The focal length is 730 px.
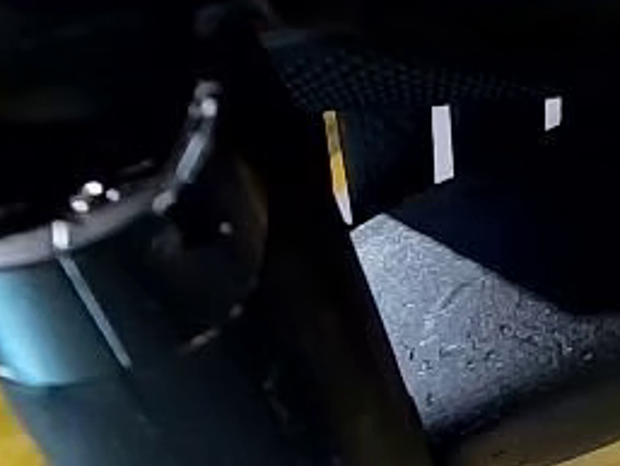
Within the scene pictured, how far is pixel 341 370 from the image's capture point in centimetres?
6.9

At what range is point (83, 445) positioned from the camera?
67mm

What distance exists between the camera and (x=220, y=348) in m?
0.062

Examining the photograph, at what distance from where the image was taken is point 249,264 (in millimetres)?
62

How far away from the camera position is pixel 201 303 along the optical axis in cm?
6.1

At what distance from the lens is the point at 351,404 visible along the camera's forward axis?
0.069 meters

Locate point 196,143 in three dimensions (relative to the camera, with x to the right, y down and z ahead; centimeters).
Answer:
(-0.8, -0.6, 5.7)

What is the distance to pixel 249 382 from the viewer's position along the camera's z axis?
64 millimetres

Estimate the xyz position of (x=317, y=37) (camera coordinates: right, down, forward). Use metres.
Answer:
(0.001, -0.015, 0.062)

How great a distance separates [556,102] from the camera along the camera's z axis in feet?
0.254

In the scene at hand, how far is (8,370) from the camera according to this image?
0.066m

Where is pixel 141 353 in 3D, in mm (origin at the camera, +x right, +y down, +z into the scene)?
(-14, 10, 62)
